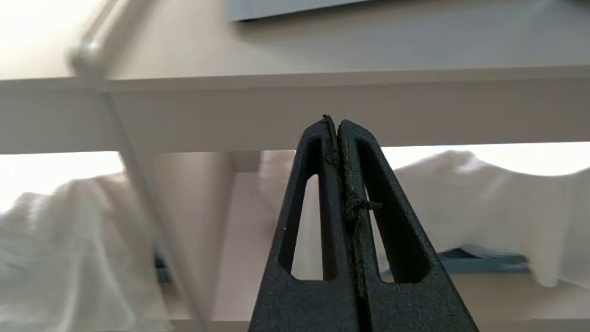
Q: What depth would a depth sensor at the camera report for point 398,129? Use metres. Use a full sentence.
A: Measured from the camera, point 398,129 is 0.476 metres away.
Q: Relative to the camera, is point 205,4 farther off than point 29,277?
A: No
Q: With point 155,68 as zero, what's the depth of point 244,316? Use metres. Use a full sentence.
A: Along the optical axis, point 244,316 is offset behind point 155,68 by 0.359 metres.
Q: Measure the straight-line distance from point 398,129 to point 232,322. Use metres. Use a full sentence.
A: The estimated distance from point 232,322 to point 398,129 is 0.494 metres.
Q: What distance separates point 232,322 from the camera? Use metres. Use a full sentence.
A: The range from the camera to point 232,322 is 0.808 metres.
Q: Find the depth of point 257,30. Use metres. Use a full sentence.
A: Looking through the camera, point 257,30 is about 0.484 metres away.
Q: Compute the norm of the vector from point 29,277 to point 244,316. Use metres. Use a full sentence.
A: The vector from point 29,277 to point 244,316 has a length of 0.374 metres.
